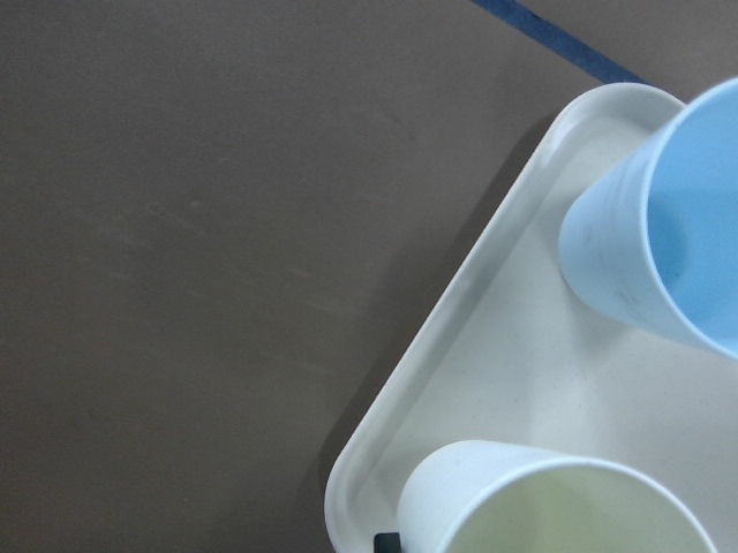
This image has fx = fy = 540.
> Determine whether the tray at column 461, row 335 is positioned at a distance of less than 0.12 m from the camera. Reply YES or NO.
NO
> Determine whether the blue cup at column 657, row 243 is positioned at a distance of less than 0.41 m from the camera. Reply YES or NO.
YES
> Determine whether the surface at column 452, row 236 is positioned at a distance of less than 0.5 m from the camera. Reply YES or NO.
YES
> Determine whether the surface at column 102, row 395 is positioned at a distance of less than 0.11 m from the camera. Reply YES or NO.
NO
> Determine whether the surface at column 212, row 269 is positioned at a distance of less than 0.5 m from the camera. Reply YES or NO.
YES
> Determine whether the surface at column 231, row 274 is positioned at a distance of less than 0.1 m from the camera. Reply YES or NO.
NO
> Camera-to-surface at column 177, row 43 range?
0.218 m
